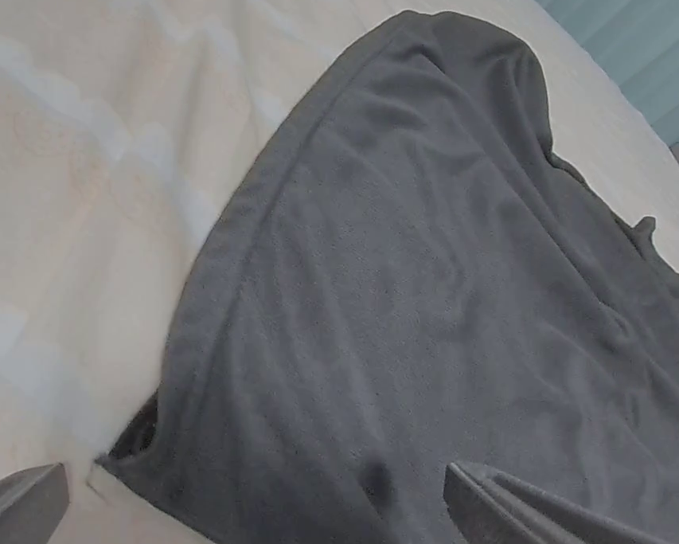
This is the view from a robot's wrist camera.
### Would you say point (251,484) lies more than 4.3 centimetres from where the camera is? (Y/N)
Y

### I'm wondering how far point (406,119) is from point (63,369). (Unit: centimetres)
21.3

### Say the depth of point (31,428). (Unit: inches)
3.2

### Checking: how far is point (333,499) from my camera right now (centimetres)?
11.5

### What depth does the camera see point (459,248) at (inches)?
8.1

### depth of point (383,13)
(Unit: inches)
11.8

